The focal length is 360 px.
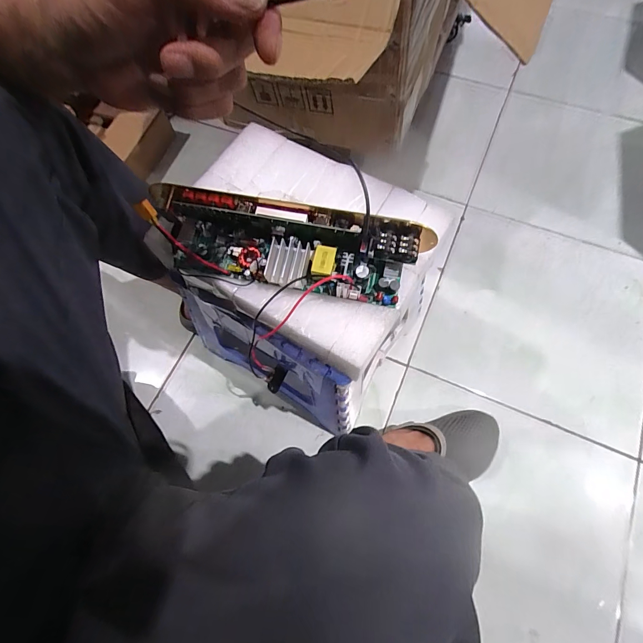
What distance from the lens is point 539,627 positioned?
1.697 feet

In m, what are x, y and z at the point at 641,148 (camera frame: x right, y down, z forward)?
(0.742, -0.401, 0.838)

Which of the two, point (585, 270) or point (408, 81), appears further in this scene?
point (585, 270)

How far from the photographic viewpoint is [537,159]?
84.1cm

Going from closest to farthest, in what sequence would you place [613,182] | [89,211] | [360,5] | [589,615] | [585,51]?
[89,211], [360,5], [589,615], [613,182], [585,51]

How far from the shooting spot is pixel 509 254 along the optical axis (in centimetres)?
74.5

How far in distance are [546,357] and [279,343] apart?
0.52 metres

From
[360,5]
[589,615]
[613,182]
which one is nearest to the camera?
[360,5]

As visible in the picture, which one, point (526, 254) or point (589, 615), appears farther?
point (526, 254)

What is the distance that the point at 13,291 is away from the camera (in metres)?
0.30

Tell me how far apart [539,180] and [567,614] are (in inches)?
32.11

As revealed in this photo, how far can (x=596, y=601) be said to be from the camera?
0.52 meters

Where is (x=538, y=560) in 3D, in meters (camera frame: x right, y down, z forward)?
(0.329, 0.363, 0.549)

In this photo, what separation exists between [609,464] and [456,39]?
3.574 ft

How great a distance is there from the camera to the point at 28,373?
0.33m

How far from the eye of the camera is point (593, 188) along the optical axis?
0.80 m

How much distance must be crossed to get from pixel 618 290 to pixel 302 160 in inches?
26.45

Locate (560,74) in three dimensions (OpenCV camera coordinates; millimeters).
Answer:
(671, -694, 1015)

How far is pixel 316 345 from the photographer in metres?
0.36

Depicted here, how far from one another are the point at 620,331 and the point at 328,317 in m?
0.64

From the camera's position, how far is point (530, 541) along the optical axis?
0.56 meters

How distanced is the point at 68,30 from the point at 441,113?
944 mm
